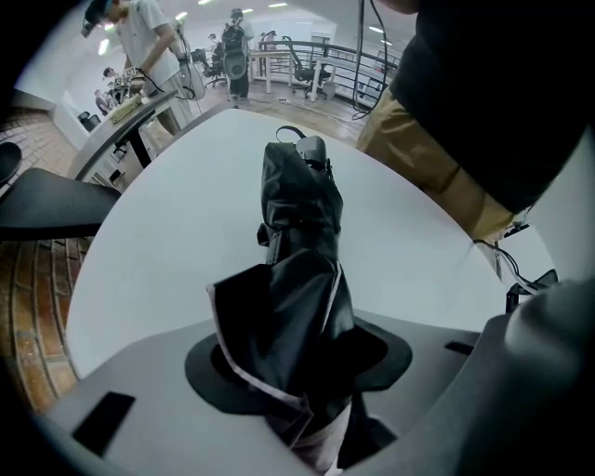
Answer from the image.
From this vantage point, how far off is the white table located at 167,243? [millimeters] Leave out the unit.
108

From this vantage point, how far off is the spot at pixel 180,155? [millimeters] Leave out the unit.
145

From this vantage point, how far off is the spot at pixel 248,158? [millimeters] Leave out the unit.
150

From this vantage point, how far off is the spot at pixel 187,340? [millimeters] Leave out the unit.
101

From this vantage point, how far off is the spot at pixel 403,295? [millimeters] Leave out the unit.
115

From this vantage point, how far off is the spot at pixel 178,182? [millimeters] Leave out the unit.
130

